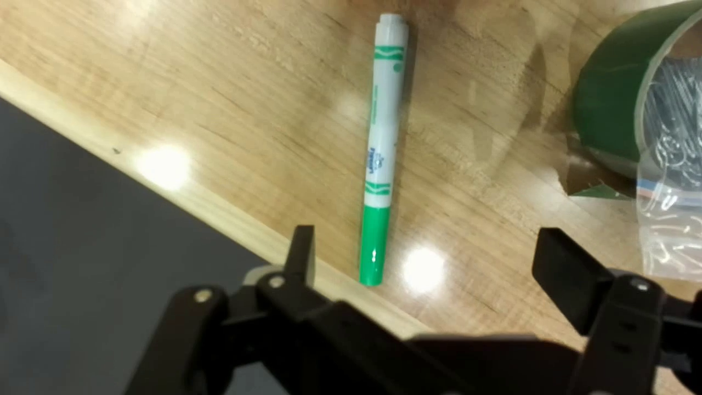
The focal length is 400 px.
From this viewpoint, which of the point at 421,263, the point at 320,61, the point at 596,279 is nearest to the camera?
the point at 596,279

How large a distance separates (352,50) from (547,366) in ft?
0.55

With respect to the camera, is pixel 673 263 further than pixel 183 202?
No

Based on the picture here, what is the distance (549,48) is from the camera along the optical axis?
19.5 cm

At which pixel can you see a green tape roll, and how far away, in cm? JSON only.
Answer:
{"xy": [608, 104], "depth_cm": 16.9}

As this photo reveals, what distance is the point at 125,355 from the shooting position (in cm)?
28.2

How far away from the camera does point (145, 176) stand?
0.768 feet

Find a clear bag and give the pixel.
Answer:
(677,153)

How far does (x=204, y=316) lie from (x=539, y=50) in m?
0.19

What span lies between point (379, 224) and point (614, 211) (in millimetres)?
126

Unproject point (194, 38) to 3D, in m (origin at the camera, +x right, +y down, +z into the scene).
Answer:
(-0.081, -0.083, 0.208)

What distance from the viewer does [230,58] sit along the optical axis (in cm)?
20.9

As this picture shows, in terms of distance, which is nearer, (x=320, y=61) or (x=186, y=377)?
(x=186, y=377)

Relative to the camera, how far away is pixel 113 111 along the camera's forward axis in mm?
224

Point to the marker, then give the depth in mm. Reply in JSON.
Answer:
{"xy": [383, 153], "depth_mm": 202}

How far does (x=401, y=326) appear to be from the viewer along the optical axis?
0.814 feet

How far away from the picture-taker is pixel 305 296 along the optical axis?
0.350ft

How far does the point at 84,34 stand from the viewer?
21.2 cm

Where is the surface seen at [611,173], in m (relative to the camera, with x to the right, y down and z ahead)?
(0.134, -0.013, 0.208)

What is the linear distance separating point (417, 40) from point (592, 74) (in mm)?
82
